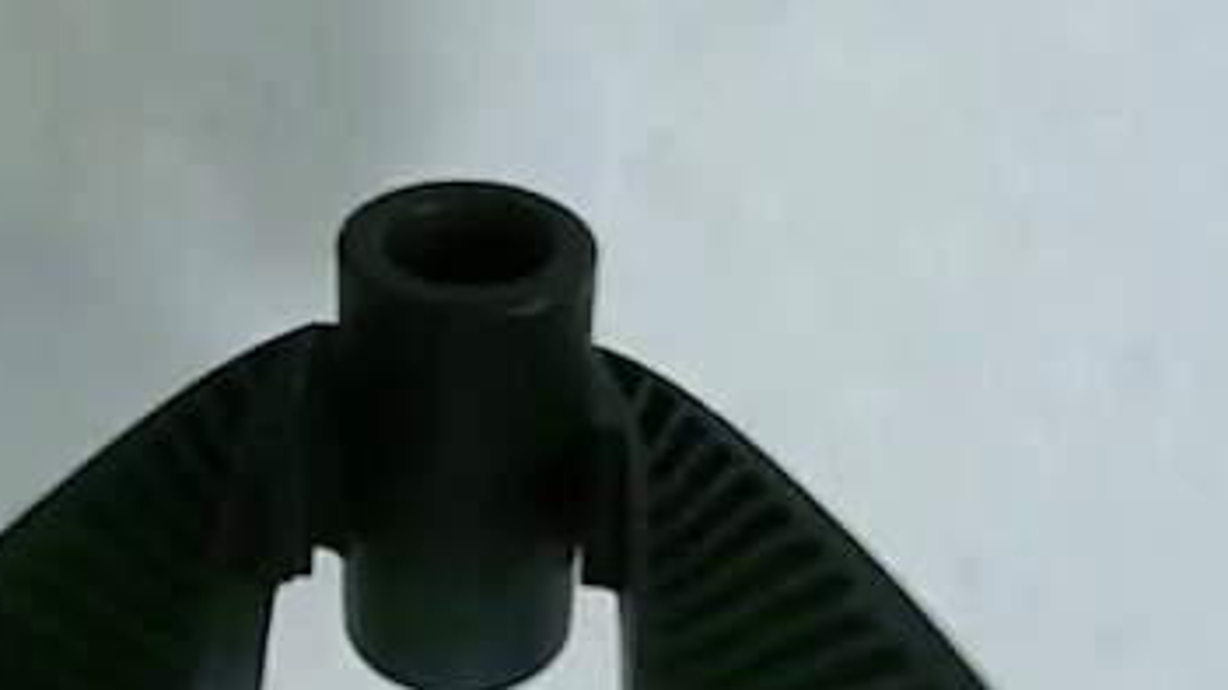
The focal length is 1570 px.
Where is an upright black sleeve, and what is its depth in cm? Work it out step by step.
Pixel: (470, 429)
Edges: (344, 439), (620, 439)
Size in the image = 620 − 344 = 276 px
Physical size ≈ 2.1 cm
Distance from the camera = focal length × physical size / size in the image = 1570 × 2.1 / 276 = 11.9 cm
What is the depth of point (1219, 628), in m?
0.176
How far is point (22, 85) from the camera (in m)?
0.145
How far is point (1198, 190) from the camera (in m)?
0.171
